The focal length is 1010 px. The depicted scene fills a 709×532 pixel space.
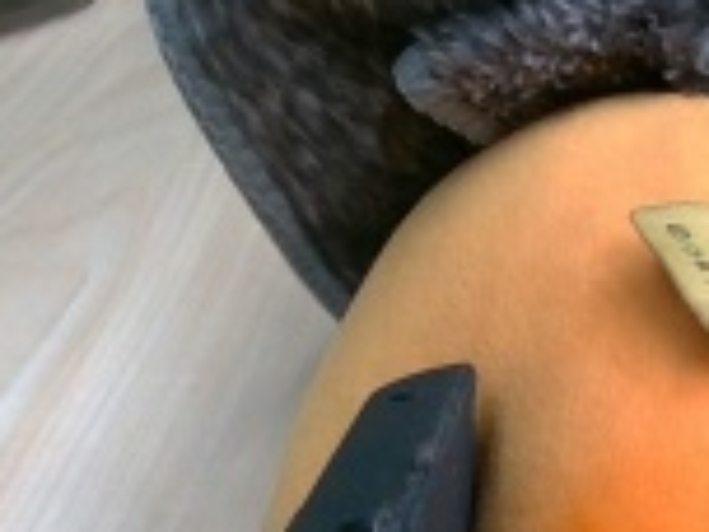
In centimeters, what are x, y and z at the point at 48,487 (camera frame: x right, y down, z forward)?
(-5.8, 4.4, 21.3)

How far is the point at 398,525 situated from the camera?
0.229ft

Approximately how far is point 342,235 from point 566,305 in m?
0.074

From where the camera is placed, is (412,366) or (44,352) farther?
(44,352)

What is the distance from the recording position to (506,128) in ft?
0.454

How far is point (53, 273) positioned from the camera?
0.257m

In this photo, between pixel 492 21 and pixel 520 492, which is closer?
pixel 520 492

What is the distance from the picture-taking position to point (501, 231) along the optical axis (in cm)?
10.7

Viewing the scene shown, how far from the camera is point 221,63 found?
5.87 inches

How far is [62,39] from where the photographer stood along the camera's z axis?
0.329 m

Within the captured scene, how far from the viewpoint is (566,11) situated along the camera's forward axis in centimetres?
13.1

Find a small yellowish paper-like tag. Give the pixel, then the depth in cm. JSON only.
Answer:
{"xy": [702, 273], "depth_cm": 8.8}

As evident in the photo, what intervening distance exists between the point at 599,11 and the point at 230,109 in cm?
5.5

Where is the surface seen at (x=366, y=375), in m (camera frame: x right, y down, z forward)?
(0.002, 0.012, 0.113)

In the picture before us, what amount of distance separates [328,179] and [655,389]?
0.081m

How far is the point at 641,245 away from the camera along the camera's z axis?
0.096 meters

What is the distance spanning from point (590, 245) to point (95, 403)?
15.3 centimetres

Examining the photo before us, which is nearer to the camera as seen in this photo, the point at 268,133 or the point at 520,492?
the point at 520,492
